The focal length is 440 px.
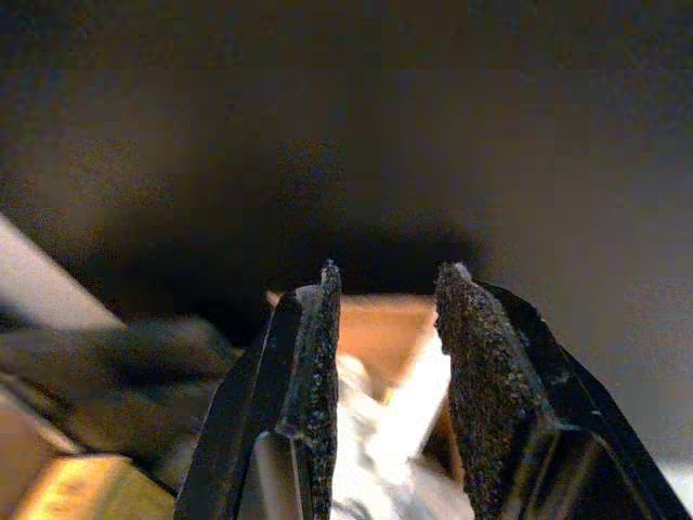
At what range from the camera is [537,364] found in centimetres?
6.7

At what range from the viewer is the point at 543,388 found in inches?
2.52

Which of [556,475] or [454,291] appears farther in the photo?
[454,291]

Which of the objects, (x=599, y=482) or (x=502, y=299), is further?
(x=502, y=299)

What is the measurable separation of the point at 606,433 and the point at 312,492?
0.042 metres

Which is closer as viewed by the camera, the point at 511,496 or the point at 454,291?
the point at 511,496

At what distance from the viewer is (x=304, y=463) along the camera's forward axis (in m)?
0.062

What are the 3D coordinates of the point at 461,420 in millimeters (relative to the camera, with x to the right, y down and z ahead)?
(24, 34, 91)

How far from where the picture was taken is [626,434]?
2.38 inches

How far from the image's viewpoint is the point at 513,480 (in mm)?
66

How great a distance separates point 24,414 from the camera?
432 millimetres

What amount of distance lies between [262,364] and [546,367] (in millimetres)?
44

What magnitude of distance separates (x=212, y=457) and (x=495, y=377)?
4.4 centimetres

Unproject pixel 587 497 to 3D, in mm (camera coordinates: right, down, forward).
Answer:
(32, 33, 59)

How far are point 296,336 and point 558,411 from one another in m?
0.041

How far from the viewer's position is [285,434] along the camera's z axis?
60 millimetres

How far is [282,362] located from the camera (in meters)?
0.070

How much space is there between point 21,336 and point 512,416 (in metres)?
0.465

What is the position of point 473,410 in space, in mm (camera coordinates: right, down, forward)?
(24, 29, 82)

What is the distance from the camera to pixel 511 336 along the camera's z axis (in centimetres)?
7.2
